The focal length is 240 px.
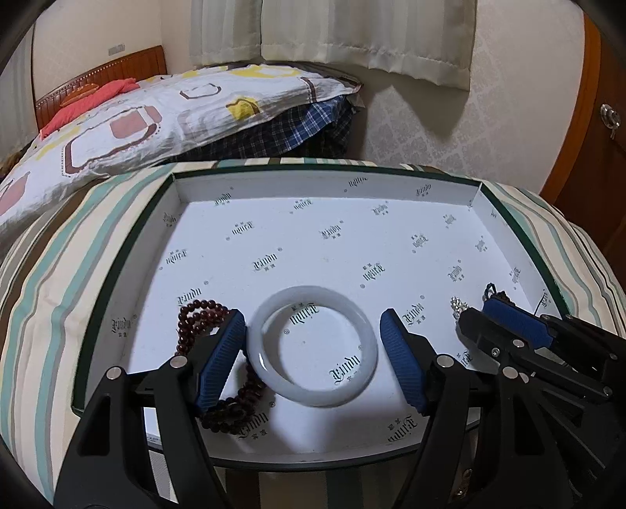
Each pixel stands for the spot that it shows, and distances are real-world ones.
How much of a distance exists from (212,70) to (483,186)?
1283mm

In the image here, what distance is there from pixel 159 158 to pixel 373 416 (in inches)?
20.82

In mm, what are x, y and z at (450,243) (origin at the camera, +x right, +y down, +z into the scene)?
(125, -9, 195)

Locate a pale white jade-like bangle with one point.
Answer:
[313, 346]

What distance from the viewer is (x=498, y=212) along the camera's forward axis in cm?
19.5

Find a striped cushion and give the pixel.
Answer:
[58,274]

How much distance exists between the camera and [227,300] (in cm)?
14.6

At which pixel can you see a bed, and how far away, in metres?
[164, 117], 0.418 metres

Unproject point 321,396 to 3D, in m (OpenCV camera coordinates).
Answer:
(0.004, 0.072, 0.106)

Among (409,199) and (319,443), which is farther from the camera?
(409,199)

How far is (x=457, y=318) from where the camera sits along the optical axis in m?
0.14

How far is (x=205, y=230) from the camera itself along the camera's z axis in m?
0.19

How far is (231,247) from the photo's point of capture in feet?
0.58

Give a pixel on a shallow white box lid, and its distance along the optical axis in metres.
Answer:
[326, 254], 0.177 metres

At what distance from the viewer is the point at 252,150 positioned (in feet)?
1.99

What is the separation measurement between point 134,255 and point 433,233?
0.25 metres

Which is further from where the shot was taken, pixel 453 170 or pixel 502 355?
pixel 453 170

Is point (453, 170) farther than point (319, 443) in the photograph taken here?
Yes

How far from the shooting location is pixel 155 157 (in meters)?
0.39

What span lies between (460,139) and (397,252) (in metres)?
0.68

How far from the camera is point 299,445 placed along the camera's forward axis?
91 millimetres
